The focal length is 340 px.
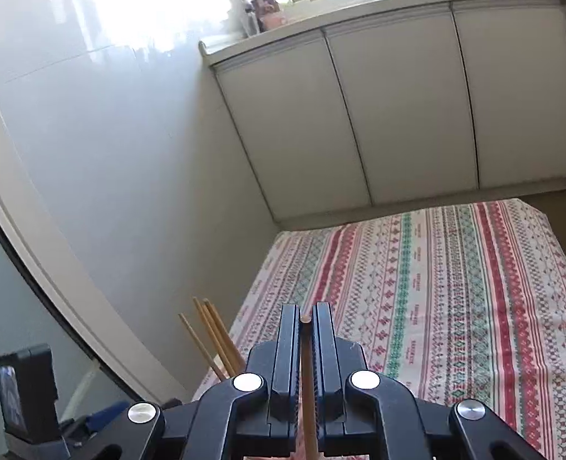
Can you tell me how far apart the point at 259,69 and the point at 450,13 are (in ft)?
2.099

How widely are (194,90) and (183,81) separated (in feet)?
0.185

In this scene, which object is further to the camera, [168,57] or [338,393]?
[168,57]

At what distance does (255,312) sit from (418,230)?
1.171ft

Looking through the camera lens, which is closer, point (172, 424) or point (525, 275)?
point (172, 424)

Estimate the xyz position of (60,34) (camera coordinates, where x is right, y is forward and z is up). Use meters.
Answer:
(-0.480, 0.520, 0.406)

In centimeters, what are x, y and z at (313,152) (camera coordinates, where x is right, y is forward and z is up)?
(10.3, 116.9, 27.1)

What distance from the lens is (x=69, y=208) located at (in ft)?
1.831

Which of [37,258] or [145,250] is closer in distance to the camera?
[37,258]

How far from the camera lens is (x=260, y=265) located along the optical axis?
48.50 inches

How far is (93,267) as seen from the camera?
59.8cm

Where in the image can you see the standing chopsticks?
(211, 336)

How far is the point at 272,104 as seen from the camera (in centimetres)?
110.4

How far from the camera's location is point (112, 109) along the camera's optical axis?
675 mm

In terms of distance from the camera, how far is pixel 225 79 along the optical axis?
1.094 meters

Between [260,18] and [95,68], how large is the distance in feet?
3.219

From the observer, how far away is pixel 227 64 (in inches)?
41.70

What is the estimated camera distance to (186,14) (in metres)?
0.948
